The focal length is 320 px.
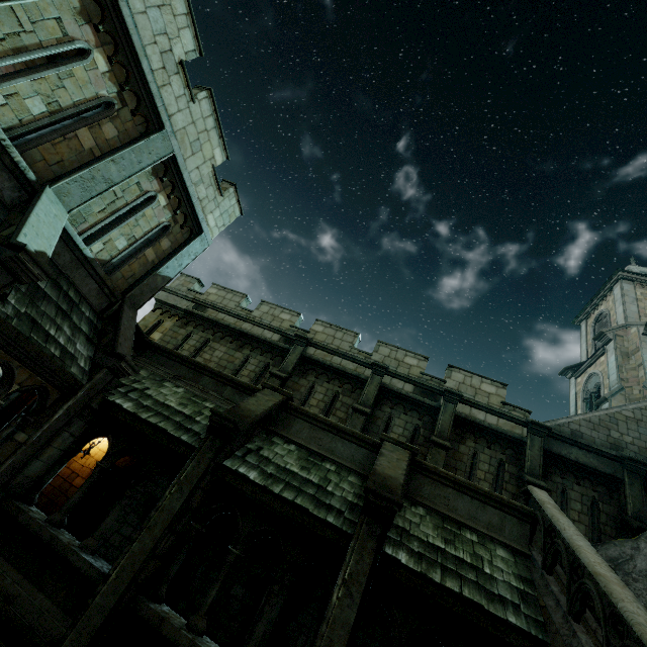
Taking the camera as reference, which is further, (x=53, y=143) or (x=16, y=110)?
(x=53, y=143)

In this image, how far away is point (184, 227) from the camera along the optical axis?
10.5 m

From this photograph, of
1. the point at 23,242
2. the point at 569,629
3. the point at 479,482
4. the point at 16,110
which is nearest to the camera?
the point at 569,629

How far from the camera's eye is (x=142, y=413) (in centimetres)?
750

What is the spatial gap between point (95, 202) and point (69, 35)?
3.15 m

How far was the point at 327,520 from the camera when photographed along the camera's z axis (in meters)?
6.11

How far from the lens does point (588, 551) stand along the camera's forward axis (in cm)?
508

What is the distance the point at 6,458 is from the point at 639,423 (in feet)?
59.9

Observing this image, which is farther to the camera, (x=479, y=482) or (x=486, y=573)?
(x=479, y=482)

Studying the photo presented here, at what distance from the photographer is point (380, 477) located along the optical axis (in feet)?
21.5

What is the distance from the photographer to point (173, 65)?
826 centimetres

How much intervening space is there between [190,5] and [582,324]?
30.9m

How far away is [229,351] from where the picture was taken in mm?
14234

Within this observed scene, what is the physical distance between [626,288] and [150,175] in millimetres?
28413

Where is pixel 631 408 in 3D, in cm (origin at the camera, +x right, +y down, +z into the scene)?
(1129, 313, 1187)

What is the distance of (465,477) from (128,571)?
9495mm

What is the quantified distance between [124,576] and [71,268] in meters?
6.61

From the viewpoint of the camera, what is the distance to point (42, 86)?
6.28 m

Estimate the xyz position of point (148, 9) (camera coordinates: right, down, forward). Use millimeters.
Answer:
(-3980, -7122, 7340)

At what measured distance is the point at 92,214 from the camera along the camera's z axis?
7840 mm

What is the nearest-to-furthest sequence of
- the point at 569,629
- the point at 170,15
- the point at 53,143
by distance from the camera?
the point at 569,629 → the point at 53,143 → the point at 170,15

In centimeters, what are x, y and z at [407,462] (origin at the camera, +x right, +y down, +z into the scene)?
(192, 316, 736)

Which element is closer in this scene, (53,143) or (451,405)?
(53,143)
